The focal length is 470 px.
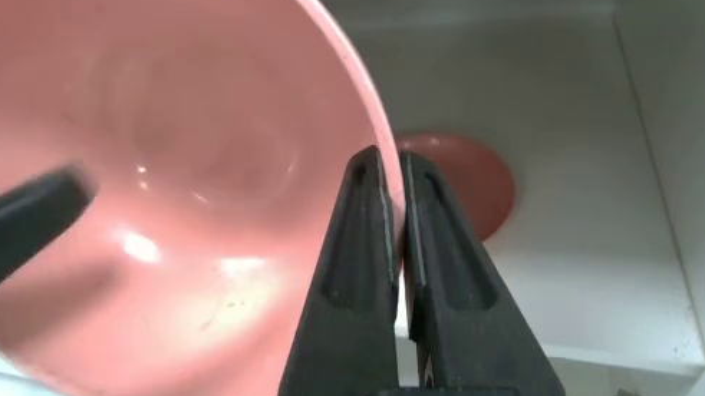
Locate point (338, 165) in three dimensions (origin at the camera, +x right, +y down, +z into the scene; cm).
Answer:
(-0.4, -1.0, 13.8)

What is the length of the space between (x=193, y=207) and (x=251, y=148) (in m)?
0.035

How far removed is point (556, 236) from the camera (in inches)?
15.68

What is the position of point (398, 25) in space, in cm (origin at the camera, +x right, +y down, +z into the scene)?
(7.1, -27.2, 72.0)

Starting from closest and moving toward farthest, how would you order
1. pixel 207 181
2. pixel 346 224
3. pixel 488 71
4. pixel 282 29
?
pixel 346 224, pixel 282 29, pixel 207 181, pixel 488 71

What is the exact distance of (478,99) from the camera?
1.830ft

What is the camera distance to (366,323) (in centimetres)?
7.5

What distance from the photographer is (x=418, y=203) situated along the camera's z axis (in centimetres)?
9.7

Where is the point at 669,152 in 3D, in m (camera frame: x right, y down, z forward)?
(0.270, -0.039, 0.390)

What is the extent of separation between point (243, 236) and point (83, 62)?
0.251 feet

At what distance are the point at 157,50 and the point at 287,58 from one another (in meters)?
0.047

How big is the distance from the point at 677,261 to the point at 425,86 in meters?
0.348

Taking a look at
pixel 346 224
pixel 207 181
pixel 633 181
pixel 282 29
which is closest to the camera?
pixel 346 224

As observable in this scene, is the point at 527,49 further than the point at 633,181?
Yes

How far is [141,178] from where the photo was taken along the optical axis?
16.9cm

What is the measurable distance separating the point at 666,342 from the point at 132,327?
0.334m

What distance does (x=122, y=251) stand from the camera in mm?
168

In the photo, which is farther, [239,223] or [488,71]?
[488,71]

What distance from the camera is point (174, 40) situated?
0.467ft

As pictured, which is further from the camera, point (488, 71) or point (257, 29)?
point (488, 71)

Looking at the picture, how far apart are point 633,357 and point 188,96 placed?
32.8 centimetres

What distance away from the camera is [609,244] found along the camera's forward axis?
382 millimetres

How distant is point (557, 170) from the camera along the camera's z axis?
45.3cm
